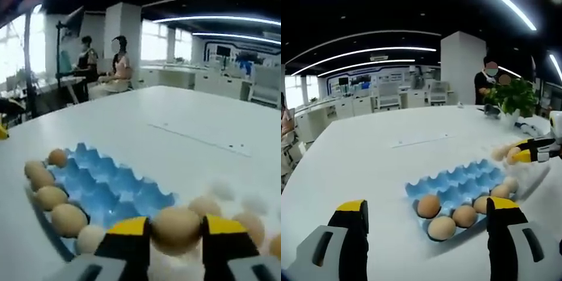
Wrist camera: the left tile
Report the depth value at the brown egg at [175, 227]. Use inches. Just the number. 3.9
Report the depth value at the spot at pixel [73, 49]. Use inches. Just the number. 150.0
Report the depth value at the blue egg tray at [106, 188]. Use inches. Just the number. 8.6
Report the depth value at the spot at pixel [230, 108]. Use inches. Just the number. 25.4
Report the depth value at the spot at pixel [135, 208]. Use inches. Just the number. 7.5
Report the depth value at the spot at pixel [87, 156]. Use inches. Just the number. 12.2
